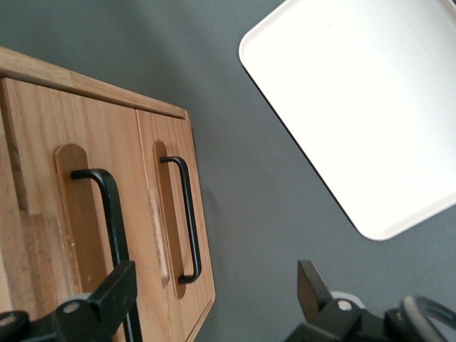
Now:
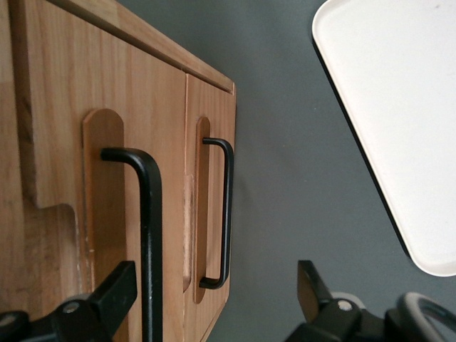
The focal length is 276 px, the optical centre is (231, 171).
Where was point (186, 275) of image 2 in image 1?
[165, 274]
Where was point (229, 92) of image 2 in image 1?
[182, 118]
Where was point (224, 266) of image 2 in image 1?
[195, 261]
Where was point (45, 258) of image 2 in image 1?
[39, 250]
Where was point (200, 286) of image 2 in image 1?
[179, 282]
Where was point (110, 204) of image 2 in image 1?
[83, 211]
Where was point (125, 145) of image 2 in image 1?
[90, 168]
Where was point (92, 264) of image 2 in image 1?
[74, 255]
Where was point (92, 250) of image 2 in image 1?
[73, 244]
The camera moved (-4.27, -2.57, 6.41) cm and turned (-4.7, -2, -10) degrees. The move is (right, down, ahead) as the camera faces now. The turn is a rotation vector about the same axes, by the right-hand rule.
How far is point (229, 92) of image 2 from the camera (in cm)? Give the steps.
Same point in image 1: (182, 118)
Lens distortion: small
Corrected for the turn = (182, 118) rotated by (4.7, 2, 10) degrees = (203, 87)
Parallax in x = 203 − 229 = -26 px
Pixels from centre = 203 − 231 = -28 px
Depth = (focal length × move right − pixels from centre × move ahead) ÷ parallax = (276 × (-4.27) − (-28) × 6.41) ÷ (-26) = (-1178.52 − (-179.48)) ÷ (-26) = -999.04 ÷ (-26) = 38.4 cm
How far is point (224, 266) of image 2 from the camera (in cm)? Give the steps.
Same point in image 1: (195, 261)
Lens distortion: small
Corrected for the turn = (195, 261) rotated by (4.7, 2, 10) degrees = (193, 230)
Parallax in y = 230 − 266 = -36 px
Pixels from centre = 230 − 171 = 59 px
Depth = (focal length × move down − pixels from centre × move ahead) ÷ parallax = (276 × (-2.57) − 59 × 6.41) ÷ (-36) = (-709.32 − 378.19) ÷ (-36) = -1087.51 ÷ (-36) = 30.2 cm
